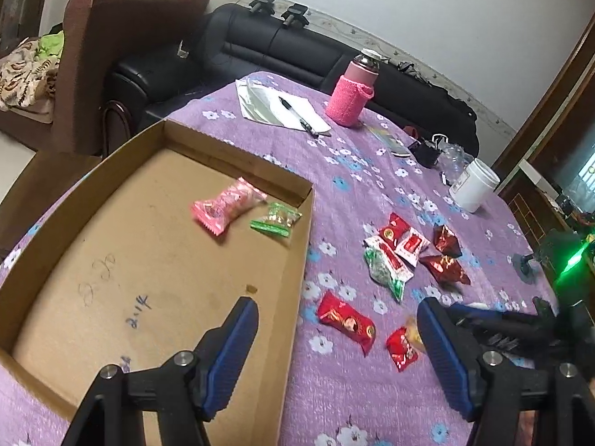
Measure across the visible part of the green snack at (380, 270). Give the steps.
Actual span ≈ 7.1 cm
Endpoints: (365, 250), (401, 298)
Span in pixels = sqrt((401 - 365)^2 + (298 - 250)^2) = 60 px
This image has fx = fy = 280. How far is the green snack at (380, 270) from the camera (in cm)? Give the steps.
Distance = focal length * actual span / span in pixels = 280 * 7.1 / 60 = 33.1 cm
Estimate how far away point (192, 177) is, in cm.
28.2
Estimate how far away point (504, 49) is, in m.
1.368
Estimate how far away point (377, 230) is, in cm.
38.9
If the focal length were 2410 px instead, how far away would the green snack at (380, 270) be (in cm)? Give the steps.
Distance = focal length * actual span / span in pixels = 2410 * 7.1 / 60 = 285.2 cm
